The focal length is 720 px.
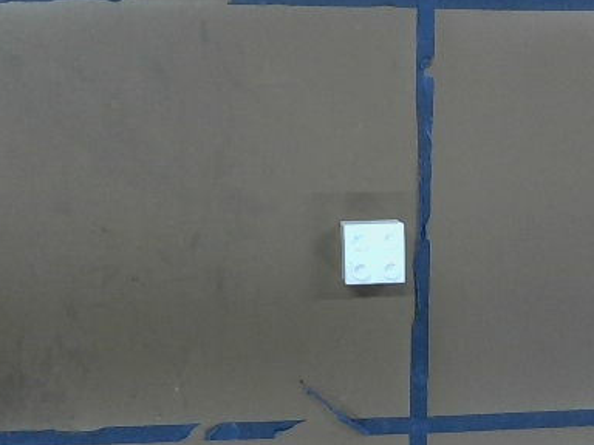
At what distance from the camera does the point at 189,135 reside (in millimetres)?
384

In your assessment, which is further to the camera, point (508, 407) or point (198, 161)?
point (508, 407)

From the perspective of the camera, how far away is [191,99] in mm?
382

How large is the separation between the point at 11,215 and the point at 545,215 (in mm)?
291

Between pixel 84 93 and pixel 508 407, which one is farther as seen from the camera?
pixel 508 407

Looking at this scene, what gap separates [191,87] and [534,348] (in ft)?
0.790

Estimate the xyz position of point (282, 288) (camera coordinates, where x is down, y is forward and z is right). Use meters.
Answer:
(0.036, 0.396, -0.008)

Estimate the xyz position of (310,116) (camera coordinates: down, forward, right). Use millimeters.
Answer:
(-57, 388, 7)

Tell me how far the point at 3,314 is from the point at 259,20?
208 mm

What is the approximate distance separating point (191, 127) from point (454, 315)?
0.588 ft

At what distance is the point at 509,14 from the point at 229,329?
0.755 ft

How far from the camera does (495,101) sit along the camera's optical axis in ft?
1.293

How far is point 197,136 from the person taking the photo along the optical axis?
38.5cm

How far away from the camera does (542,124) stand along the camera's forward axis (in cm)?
39.7

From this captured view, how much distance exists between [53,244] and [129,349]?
7.0cm

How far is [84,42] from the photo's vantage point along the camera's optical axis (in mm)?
376

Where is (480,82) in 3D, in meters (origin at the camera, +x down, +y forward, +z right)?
(-0.077, 0.392, 0.100)

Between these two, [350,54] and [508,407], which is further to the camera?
[508,407]

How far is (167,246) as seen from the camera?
389 mm

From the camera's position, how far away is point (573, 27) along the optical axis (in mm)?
393

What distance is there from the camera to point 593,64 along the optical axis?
1.299 feet
